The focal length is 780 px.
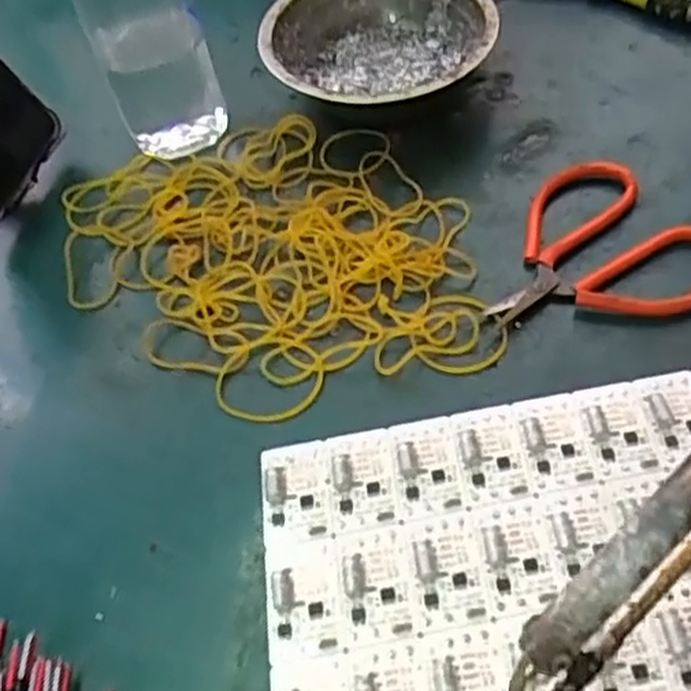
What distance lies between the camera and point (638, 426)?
306 millimetres

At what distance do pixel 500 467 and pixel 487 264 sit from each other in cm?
10.1

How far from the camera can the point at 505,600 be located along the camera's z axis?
27.8cm

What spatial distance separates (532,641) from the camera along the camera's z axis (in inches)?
8.01

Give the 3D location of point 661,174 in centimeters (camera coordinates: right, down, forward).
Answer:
(16.0, -8.6, 37.7)

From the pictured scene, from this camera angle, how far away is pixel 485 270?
0.360m

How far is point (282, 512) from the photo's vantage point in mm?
310

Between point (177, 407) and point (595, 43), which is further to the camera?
point (595, 43)

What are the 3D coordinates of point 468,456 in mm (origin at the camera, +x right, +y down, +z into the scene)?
(48, 42, 305)

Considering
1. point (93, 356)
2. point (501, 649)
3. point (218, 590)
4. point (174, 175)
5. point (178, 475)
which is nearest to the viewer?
point (501, 649)

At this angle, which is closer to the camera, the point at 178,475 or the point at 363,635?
the point at 363,635

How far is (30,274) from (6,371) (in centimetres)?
5.7

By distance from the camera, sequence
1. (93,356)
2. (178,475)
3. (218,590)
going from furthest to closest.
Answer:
1. (93,356)
2. (178,475)
3. (218,590)

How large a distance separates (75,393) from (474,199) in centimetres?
20.5

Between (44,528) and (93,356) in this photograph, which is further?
(93,356)

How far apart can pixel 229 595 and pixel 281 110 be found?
0.259 m

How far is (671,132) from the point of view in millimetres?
392

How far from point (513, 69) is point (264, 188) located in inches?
6.33

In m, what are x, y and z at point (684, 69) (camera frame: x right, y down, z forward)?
(0.192, -0.156, 0.414)

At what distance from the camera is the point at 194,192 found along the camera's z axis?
16.36 inches

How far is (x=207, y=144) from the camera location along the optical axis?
0.433m

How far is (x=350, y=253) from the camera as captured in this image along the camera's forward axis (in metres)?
0.372

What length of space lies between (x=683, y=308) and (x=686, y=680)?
14.9cm
